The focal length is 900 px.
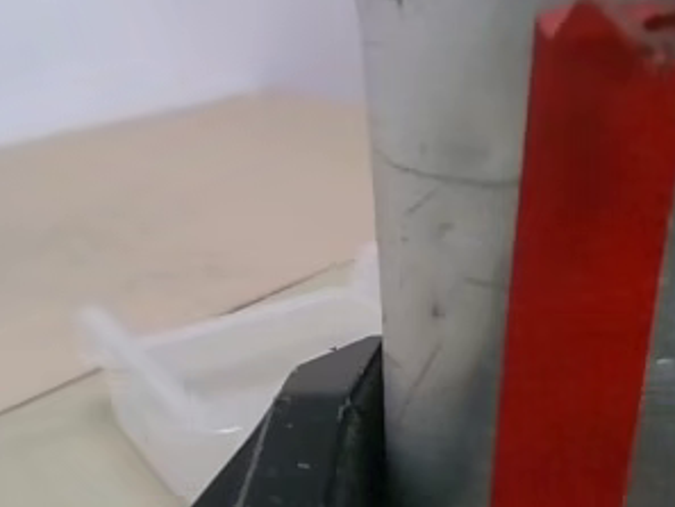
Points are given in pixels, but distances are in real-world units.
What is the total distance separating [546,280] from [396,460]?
2.5 cm

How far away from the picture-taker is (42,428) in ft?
0.963

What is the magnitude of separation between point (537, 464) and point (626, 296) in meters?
0.014

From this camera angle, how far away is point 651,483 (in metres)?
0.060

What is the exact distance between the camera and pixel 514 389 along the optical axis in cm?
6.1

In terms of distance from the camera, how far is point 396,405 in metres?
0.073

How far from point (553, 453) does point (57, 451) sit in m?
0.242

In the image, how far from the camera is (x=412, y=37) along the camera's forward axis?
0.062 m

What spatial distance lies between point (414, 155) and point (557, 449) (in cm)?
2.3

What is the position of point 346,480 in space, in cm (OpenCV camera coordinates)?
(0.1, 1.8, 7.0)

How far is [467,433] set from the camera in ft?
0.215

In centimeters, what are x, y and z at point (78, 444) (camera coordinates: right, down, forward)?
(-7.7, 5.8, 28.1)

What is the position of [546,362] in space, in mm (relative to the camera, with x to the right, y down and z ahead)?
(14, 7, 59)

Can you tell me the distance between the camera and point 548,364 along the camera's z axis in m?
0.059

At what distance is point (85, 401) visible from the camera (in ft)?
1.006

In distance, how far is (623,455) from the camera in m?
0.060
